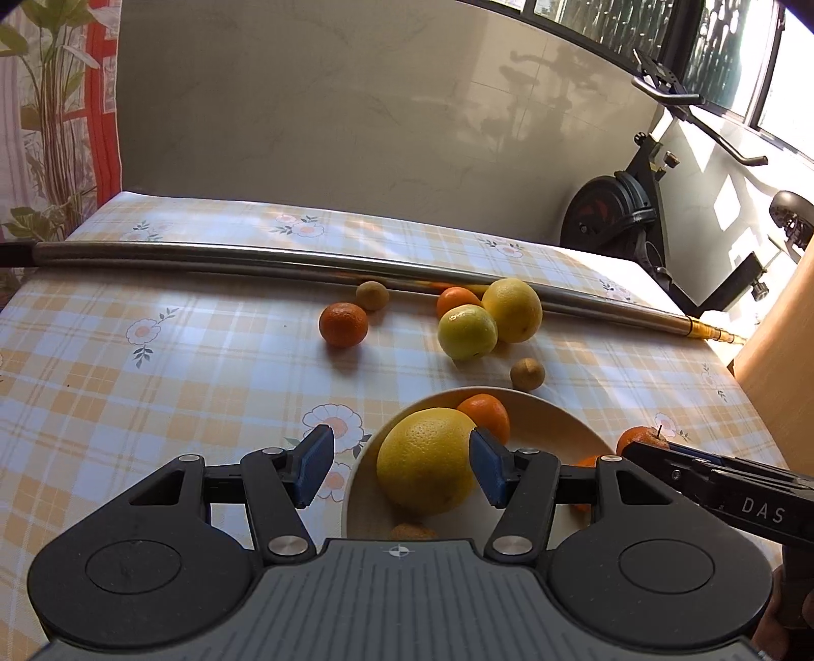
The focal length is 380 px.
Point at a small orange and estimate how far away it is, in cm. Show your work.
Position in the image: (486, 415)
Opposite edges: (468, 397), (510, 430)
Apparent span = √((510 − 468)² + (430 − 397)²) = 53 px
Physical span ≈ 3.5 cm
Distance = focal length × physical span ÷ apparent span = 380 × 3.5 ÷ 53 = 25.1 cm
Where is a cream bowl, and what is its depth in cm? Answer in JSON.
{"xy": [570, 422], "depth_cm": 25.2}
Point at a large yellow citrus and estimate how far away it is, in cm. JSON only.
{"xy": [425, 460], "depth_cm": 17.9}
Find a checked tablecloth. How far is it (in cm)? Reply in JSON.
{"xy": [153, 387], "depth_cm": 22.8}
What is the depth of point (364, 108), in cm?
117.5
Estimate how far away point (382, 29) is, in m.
0.97
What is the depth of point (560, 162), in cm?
136.1
